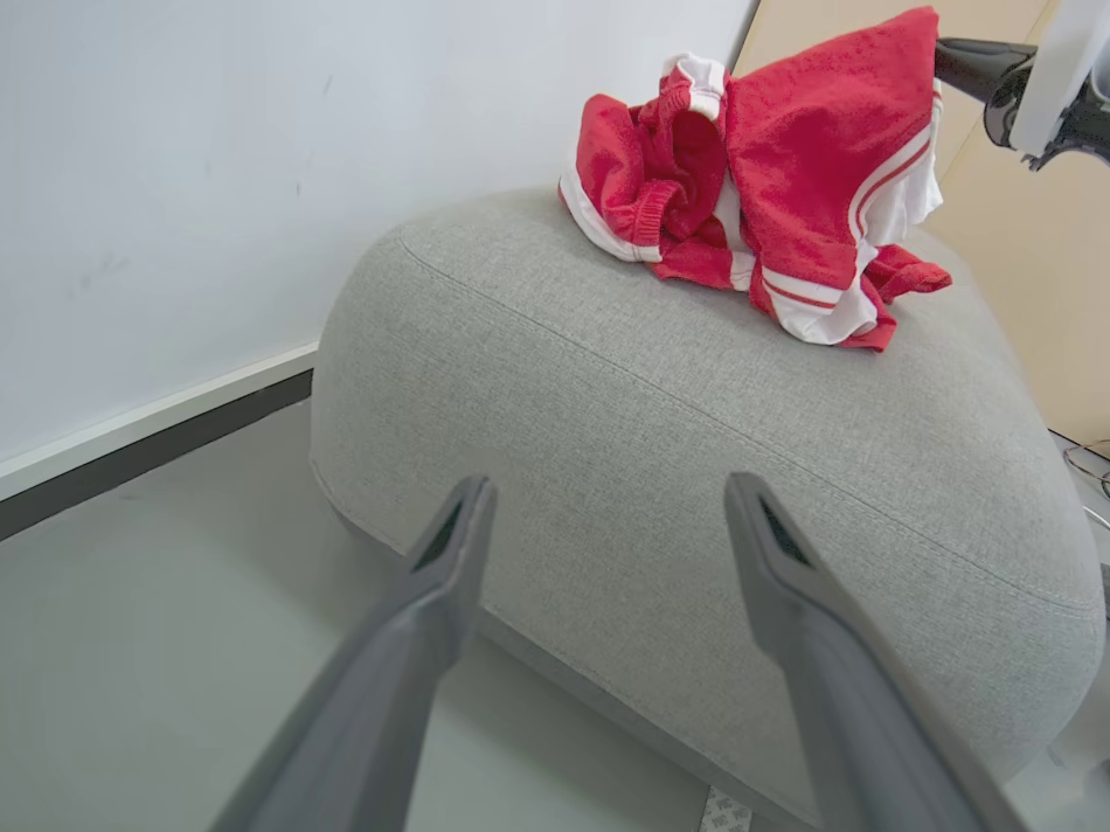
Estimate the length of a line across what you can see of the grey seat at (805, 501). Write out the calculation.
Real span ≈ 51.2 cm
Edges: (390, 231), (1089, 686)
Span in pixels = √((1089 − 390)² + (686 − 231)²) = 834 px
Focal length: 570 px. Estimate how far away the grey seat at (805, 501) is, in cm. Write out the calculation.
Depth = focal length × real span / span in pixels = 570 × 51.2 / 834 = 35.0 cm
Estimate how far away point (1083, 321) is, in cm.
132.0
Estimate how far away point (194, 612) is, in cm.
46.6
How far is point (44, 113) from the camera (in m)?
0.345
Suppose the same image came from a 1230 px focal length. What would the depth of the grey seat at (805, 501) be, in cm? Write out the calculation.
Depth = focal length × real span / span in pixels = 1230 × 51.2 / 834 = 75.5 cm
